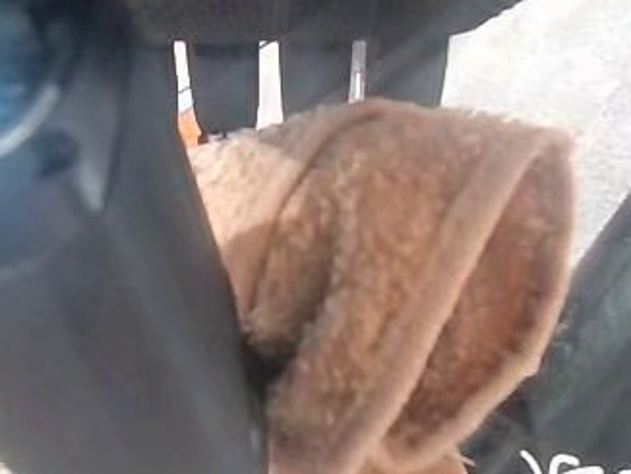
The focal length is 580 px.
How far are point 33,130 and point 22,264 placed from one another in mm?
13

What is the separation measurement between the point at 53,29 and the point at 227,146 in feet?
0.145

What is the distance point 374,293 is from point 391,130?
0.071ft

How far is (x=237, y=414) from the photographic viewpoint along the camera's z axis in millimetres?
76

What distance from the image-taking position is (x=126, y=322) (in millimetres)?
62

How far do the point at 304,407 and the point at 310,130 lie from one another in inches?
1.47

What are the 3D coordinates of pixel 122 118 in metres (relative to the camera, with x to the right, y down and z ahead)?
(-0.019, -0.011, 0.055)

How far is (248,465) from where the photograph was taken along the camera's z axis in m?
0.078

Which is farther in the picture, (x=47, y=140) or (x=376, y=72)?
(x=376, y=72)

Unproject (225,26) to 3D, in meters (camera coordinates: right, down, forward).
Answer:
(-0.010, -0.023, 0.063)

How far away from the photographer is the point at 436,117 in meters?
0.078

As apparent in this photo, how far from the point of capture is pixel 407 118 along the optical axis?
79mm

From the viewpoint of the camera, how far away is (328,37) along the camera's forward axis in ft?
0.224

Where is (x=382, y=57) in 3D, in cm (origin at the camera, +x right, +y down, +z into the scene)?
(1.1, -2.9, 9.4)

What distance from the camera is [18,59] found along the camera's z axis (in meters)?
0.049

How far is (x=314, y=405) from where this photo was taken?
7.6cm

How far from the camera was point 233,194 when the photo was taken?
0.277 feet

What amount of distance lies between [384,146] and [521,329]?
0.094 ft
